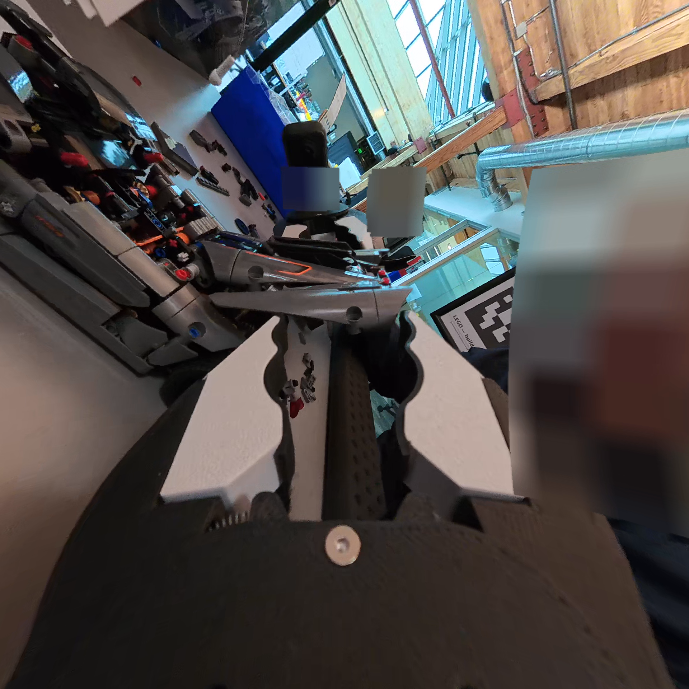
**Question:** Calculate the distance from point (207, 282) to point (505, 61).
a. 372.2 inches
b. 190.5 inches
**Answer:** b.

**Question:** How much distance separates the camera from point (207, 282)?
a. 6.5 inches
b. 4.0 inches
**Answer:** a.

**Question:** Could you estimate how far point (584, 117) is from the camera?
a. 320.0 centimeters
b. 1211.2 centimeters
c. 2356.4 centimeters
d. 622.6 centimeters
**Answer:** a.

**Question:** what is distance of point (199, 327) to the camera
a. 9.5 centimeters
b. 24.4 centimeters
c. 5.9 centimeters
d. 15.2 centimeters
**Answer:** d.

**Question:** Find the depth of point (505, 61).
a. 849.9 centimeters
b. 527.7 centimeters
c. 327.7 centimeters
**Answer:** c.

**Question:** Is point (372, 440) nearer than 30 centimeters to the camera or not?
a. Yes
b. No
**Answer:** b.

